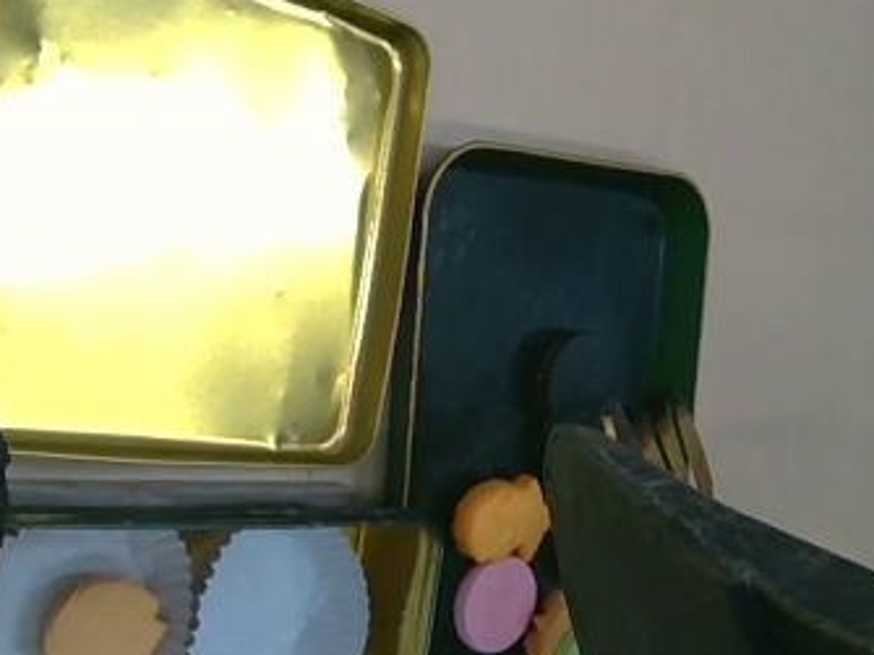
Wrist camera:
With fingertips that can travel 50 cm in a straight line, would the gripper fail to reach the paper cup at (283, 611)?
nope
in this photo, which way does the tan cookie at (103, 632) have to slide to end up at the pink cookie at (497, 598): right or left?
right
In the wrist camera image, does the tray at (170, 267) need to be moved right or left to be at the pink cookie at (497, 598)?
right
Is the paper cup located up or down from the tray at (170, 267), as seen in the picture?
down
If the gripper moves 13 cm straight forward, do its fingertips undershoot the position level with the tan cookie at (103, 632)?
nope
Will the fingertips go beyond the tray at (170, 267) if the gripper is pushed forward 30 cm?
yep
